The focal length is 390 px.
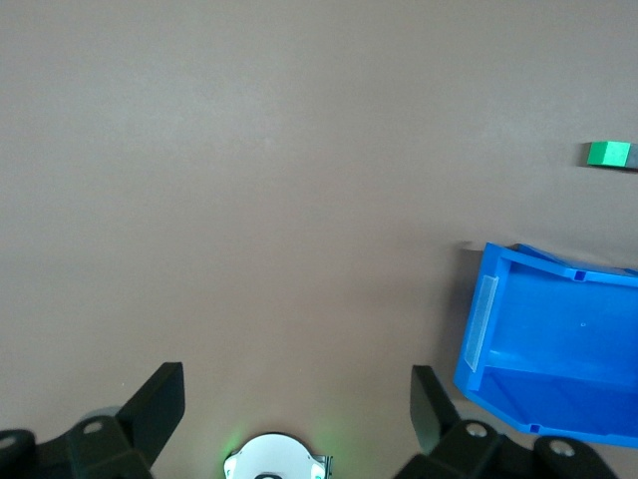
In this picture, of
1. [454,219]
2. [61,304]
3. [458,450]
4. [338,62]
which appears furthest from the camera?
[61,304]

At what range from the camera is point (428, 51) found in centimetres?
58.0

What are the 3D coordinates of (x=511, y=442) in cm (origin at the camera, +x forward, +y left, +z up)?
(10.7, -5.3, -5.6)

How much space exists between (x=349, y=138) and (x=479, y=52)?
0.232 meters

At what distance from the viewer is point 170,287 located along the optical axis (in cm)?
66.7

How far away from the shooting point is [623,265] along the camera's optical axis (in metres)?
0.628

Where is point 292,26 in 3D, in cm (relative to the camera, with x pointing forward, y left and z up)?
(58.0, 4.5, 32.8)

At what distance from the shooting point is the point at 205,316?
67.5cm

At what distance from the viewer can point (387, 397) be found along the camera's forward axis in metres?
0.691

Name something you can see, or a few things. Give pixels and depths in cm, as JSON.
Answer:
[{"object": "green cube", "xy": [608, 154], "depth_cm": 57.2}]

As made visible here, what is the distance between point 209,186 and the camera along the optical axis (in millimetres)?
631

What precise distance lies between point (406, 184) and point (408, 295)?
0.614 ft

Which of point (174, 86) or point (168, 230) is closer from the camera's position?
point (174, 86)

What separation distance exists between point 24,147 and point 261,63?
16.35 inches

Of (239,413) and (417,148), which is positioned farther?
(239,413)

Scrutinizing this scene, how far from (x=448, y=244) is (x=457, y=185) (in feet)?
0.321

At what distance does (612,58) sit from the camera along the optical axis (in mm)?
574

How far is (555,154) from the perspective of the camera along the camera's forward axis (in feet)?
1.979
